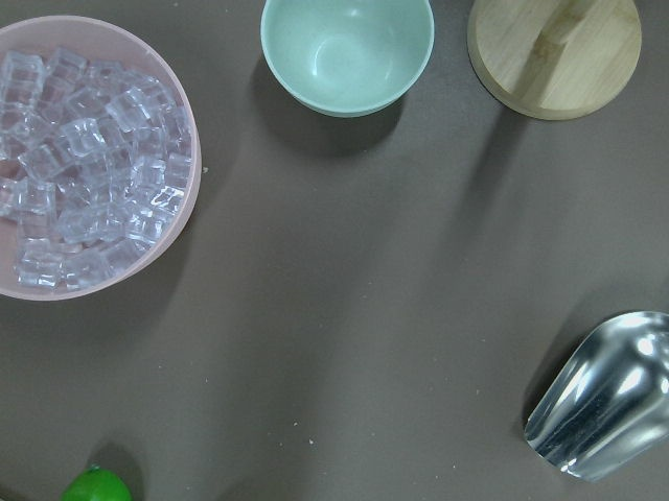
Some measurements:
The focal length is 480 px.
From this vantage point, how far off is the metal scoop at pixel (602, 402) in mm? A rough figure will do. Just the number.

380

210 millimeters — is pixel (75, 50) closer than that to the camera?

no

What's the distance from my viewpoint to pixel (117, 308) in mm? A rough figure will do. Just the number.

411

In this picture, how far from the camera is pixel (609, 466) in mm? A rough figure will do. Just the number.

379

Next, the distance between pixel (117, 308) and the metal scoop at pixel (602, 402). (Unit: mm) A rough figure will do. Just the number.

403

Could you estimate how far pixel (640, 191) is from the camera in mm? A rough figure will do. Just the number.

415

Would pixel (9, 228) be more than 270 millimeters from the camera in this shot?

yes

